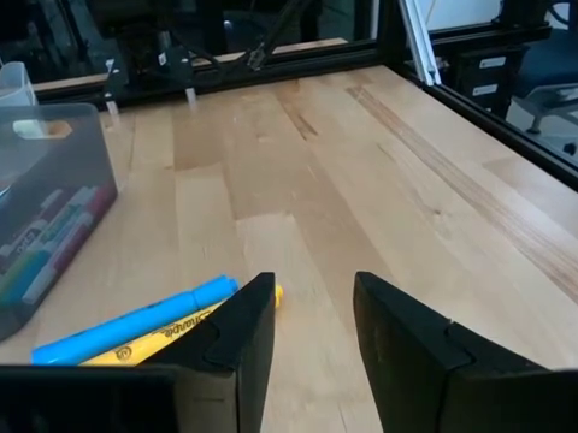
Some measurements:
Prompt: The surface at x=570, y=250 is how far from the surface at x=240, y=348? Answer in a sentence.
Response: I'd say 293 millimetres.

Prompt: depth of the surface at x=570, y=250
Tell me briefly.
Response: About 273 millimetres from the camera.

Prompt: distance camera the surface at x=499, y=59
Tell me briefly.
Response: Close to 633 millimetres.

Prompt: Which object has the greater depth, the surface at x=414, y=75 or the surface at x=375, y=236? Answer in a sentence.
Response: It would be the surface at x=414, y=75.

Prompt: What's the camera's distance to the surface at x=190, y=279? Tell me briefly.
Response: Somewhere near 273 millimetres.

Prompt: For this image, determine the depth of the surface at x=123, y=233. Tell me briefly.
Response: About 320 millimetres.

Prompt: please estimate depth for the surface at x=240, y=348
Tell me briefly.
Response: About 63 millimetres from the camera.

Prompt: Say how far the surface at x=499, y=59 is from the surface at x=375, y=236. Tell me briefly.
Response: Looks like 511 millimetres.

